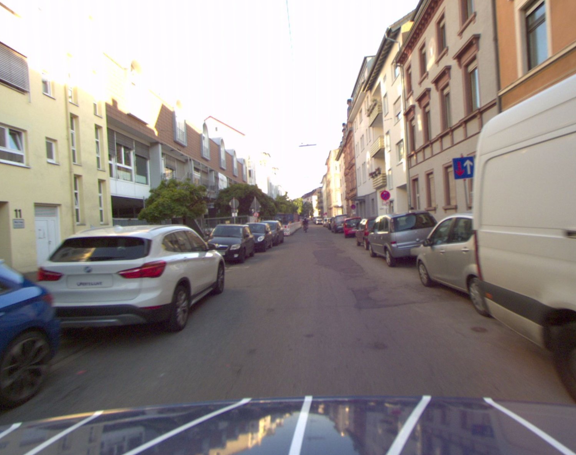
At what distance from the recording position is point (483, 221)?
3.54 meters

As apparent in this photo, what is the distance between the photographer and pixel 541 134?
106 inches

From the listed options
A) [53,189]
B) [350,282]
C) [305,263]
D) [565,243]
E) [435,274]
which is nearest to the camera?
[565,243]

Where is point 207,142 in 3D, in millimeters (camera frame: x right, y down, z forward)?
(-8580, -9188, 38329)

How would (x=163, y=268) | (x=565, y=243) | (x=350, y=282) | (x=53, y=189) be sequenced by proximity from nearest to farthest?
(x=565, y=243) < (x=163, y=268) < (x=350, y=282) < (x=53, y=189)

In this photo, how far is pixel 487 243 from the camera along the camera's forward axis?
3492 mm

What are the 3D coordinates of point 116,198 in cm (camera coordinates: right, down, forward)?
(-1107, -190, 2347)

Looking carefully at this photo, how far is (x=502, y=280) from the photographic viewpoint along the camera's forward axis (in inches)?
127

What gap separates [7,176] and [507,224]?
51.1 feet

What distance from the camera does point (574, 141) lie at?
2.35 metres

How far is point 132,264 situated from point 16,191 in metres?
11.4

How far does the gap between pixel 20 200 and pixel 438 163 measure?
56.1 feet

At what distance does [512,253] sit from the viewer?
3059 millimetres

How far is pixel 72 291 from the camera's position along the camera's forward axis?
4.56 metres

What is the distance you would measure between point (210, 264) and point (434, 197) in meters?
13.2

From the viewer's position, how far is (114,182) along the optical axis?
2155 cm

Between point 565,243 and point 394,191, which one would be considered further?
point 394,191

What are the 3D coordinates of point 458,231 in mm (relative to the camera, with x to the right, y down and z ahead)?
(2963, 64, 5867)

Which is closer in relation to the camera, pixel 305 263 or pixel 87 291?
pixel 87 291

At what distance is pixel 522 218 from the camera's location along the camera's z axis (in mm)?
2913

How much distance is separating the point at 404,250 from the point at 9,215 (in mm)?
13589

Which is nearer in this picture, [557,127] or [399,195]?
[557,127]

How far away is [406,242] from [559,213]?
7.56 meters
